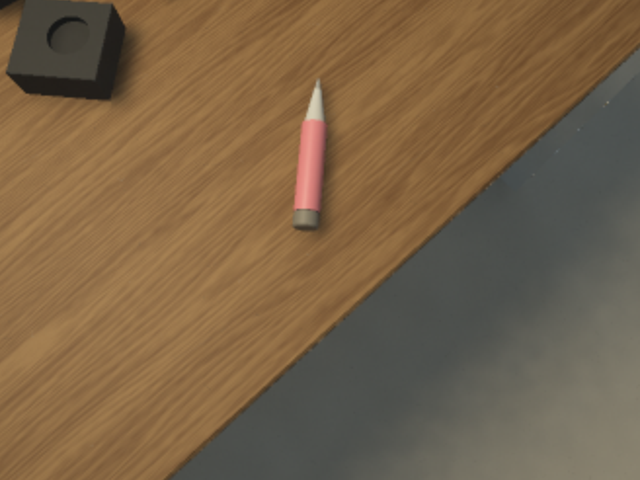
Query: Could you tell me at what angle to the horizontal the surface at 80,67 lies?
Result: 1 degree
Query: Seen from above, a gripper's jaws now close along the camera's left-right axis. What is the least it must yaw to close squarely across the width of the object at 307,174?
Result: 3 degrees
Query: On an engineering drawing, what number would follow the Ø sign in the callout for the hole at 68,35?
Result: 0.031m
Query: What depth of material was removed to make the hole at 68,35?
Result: 0.007m
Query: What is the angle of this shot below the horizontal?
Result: 77 degrees
